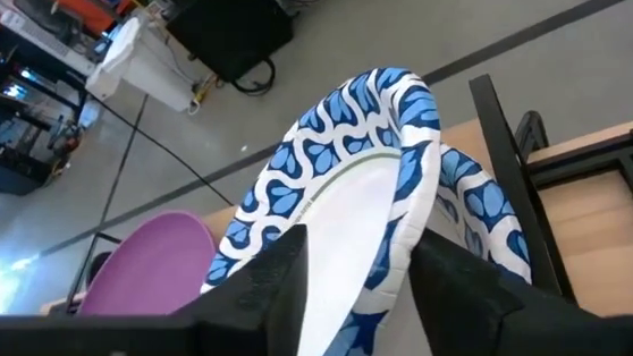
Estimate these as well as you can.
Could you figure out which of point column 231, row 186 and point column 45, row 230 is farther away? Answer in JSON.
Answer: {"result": "point column 45, row 230"}
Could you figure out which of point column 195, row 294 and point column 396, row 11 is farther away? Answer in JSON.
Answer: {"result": "point column 396, row 11"}
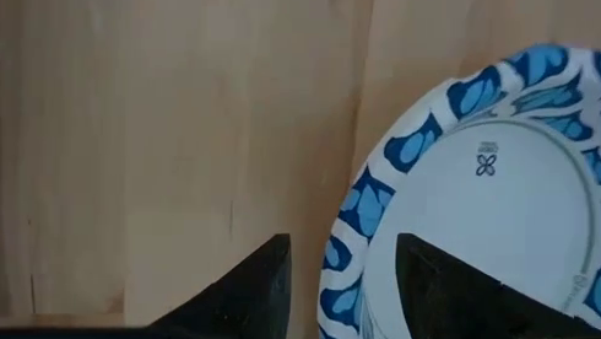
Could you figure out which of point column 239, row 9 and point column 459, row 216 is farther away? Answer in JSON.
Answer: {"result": "point column 459, row 216"}
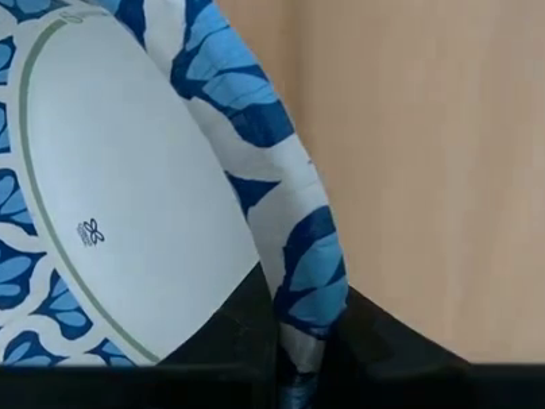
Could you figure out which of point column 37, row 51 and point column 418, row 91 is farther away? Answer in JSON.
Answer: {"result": "point column 418, row 91"}
